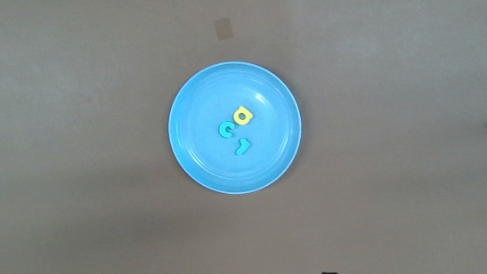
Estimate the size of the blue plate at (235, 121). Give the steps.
Physical size ≈ 19.9 cm
Opposite edges: (235, 61), (235, 193)
Apparent size = 193 - 61 = 132 px
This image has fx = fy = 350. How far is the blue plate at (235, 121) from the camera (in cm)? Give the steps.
Depth = focal length * physical size / apparent size = 350 * 19.9 / 132 = 52.8 cm
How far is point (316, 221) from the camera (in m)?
0.561
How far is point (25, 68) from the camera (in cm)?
53.0
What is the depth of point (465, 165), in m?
0.542
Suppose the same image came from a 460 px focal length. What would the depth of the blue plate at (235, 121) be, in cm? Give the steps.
Depth = focal length * physical size / apparent size = 460 * 19.9 / 132 = 69.3 cm
